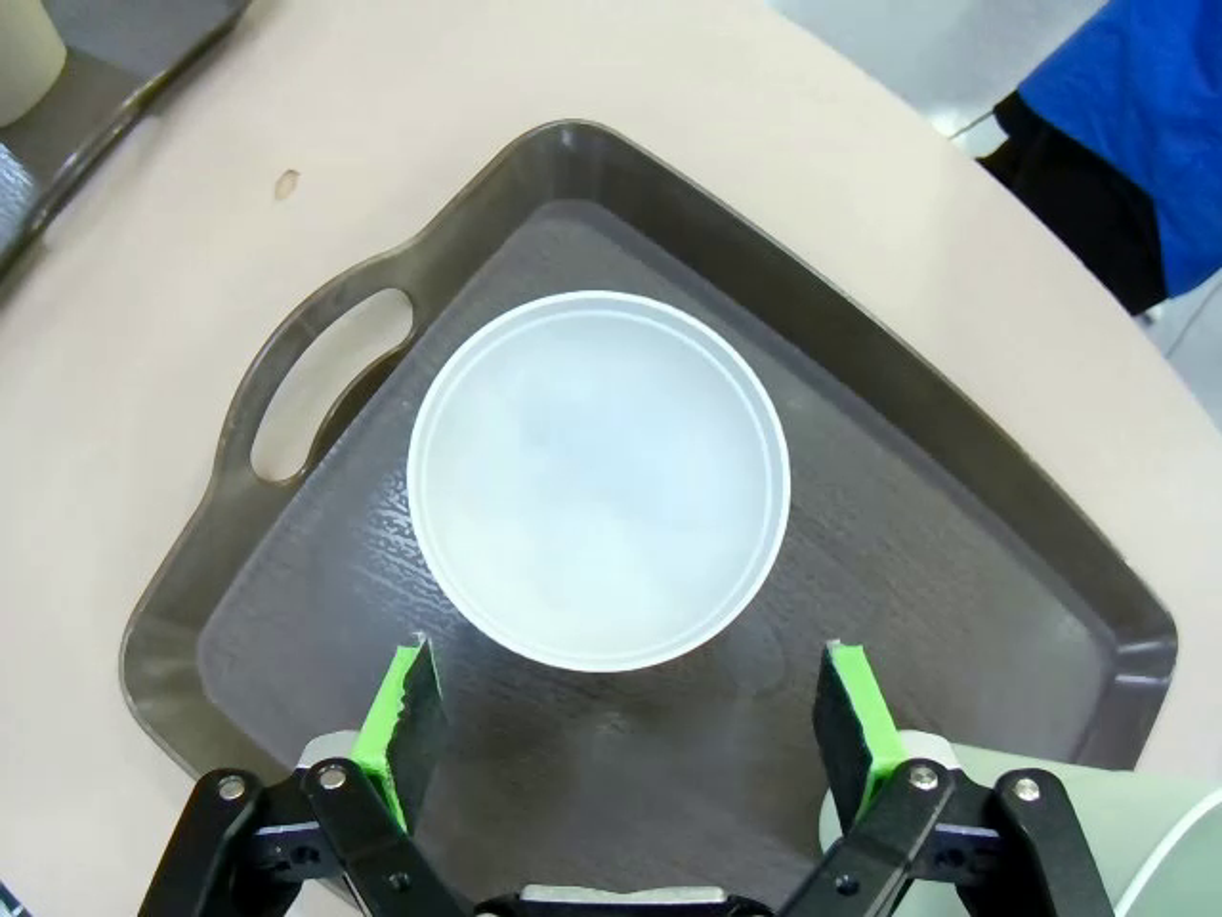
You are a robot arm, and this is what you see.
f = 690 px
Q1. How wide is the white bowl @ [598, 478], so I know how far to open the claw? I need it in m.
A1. 0.114 m

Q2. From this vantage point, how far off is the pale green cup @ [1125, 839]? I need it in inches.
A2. 4.0 in

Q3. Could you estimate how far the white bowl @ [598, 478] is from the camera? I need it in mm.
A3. 245 mm

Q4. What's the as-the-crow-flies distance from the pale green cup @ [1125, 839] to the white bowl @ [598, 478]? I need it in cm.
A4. 19.7 cm

